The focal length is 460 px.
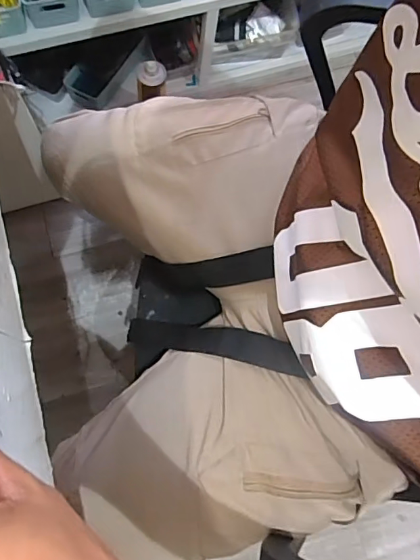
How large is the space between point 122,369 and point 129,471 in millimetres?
544

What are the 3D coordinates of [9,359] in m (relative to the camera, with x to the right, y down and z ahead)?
(-0.137, 0.051, 0.307)

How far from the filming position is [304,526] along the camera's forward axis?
0.449 metres

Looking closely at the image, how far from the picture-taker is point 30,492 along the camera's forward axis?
191mm

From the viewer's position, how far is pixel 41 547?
0.547 ft

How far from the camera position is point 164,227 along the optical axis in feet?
1.619

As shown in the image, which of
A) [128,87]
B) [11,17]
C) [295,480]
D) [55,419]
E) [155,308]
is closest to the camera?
[295,480]

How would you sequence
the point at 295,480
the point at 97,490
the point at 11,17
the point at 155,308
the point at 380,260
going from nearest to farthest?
the point at 380,260, the point at 295,480, the point at 97,490, the point at 155,308, the point at 11,17

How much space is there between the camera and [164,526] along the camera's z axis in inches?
18.04

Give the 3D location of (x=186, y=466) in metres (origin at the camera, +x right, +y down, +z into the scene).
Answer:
(-0.025, 0.166, 0.444)

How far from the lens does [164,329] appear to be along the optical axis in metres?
0.563

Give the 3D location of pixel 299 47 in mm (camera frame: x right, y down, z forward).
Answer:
(230, -623, 1162)

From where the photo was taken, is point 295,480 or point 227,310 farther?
point 227,310

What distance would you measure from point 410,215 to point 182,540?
0.374 m

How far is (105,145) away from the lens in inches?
20.67

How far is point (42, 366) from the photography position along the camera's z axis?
96.9 centimetres

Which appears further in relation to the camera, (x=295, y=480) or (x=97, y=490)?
(x=97, y=490)

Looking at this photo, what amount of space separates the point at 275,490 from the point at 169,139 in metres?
0.353

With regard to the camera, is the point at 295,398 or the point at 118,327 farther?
the point at 118,327

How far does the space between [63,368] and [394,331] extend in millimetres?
814

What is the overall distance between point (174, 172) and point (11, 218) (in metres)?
0.695

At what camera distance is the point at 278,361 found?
0.447 metres

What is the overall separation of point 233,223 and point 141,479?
27.0cm
